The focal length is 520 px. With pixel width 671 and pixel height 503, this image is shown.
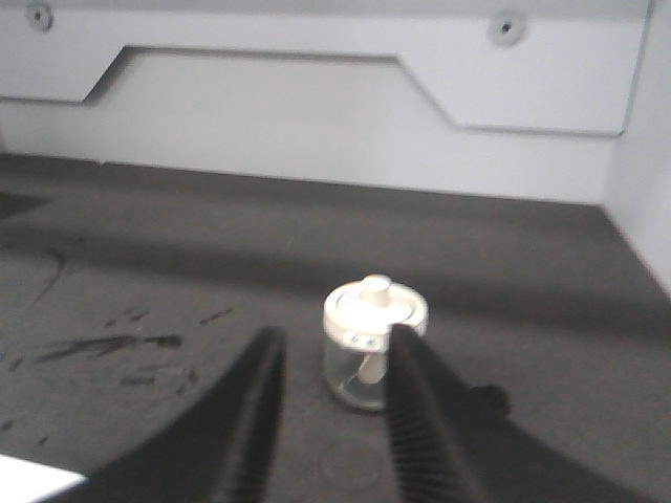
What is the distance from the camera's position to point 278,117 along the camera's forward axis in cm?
96.8

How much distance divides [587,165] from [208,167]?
702 millimetres

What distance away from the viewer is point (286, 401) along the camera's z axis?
16.85 inches

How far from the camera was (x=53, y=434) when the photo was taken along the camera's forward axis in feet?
1.273

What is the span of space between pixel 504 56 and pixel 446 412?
0.837m

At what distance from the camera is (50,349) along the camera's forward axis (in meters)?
0.486

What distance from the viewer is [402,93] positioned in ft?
2.934

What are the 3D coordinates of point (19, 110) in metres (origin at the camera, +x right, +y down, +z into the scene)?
(-0.671, -0.262, 1.100)

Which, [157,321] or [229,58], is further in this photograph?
[229,58]

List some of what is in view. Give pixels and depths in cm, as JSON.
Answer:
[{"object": "jar", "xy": [367, 340], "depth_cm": 38.8}]

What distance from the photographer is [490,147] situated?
898mm

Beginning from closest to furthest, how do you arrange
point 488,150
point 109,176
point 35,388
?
point 35,388 < point 488,150 < point 109,176

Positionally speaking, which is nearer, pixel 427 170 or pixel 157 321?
pixel 157 321

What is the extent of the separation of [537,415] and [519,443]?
39.3 centimetres

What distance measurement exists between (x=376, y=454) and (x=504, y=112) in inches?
25.36

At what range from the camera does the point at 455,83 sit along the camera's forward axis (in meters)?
0.853

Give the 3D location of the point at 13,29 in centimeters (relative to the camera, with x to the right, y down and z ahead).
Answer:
(-62.4, -39.5, 100.2)

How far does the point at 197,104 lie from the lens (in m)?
0.995
